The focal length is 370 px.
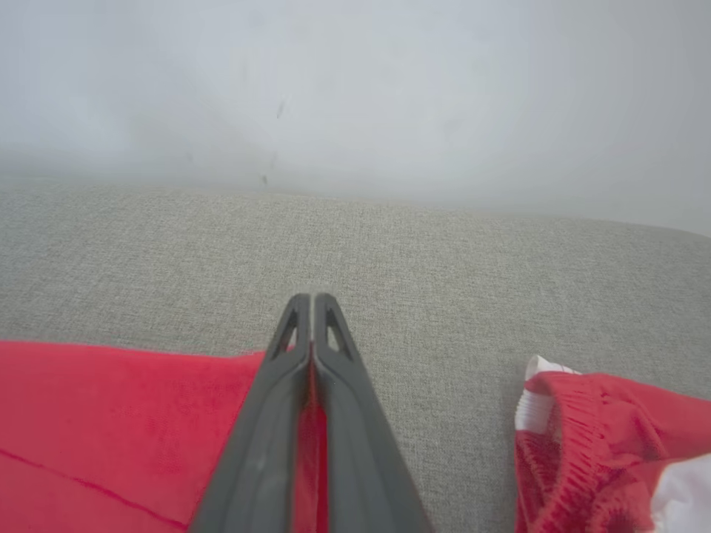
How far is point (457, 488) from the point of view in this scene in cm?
15.7

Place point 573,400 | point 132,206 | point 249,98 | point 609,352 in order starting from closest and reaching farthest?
point 573,400
point 609,352
point 132,206
point 249,98

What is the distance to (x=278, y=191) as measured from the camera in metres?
0.444

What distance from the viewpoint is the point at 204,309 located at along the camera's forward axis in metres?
0.202

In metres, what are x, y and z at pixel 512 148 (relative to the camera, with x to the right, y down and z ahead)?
(0.158, -0.119, 0.381)

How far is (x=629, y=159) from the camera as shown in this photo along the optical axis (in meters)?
0.380

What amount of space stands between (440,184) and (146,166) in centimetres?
35.6

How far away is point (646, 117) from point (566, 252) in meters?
0.190

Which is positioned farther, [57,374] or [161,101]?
[161,101]

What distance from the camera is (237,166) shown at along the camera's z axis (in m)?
0.422

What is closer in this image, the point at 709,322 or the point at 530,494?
the point at 530,494

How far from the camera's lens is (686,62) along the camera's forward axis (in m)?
0.307

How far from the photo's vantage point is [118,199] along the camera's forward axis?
272mm

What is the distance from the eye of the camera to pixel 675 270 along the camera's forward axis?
0.879 feet

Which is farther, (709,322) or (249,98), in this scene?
(249,98)

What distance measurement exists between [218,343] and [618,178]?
1.398 feet

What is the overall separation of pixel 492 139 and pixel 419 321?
249mm

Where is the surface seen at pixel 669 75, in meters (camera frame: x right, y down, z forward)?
(0.265, -0.162, 0.316)

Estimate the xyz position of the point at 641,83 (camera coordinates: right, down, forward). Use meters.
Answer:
(0.245, -0.158, 0.324)

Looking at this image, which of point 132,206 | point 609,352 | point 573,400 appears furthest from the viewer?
point 132,206

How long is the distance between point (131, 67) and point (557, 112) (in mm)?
410

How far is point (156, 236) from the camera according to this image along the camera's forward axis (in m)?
0.243

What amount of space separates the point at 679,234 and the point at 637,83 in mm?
135
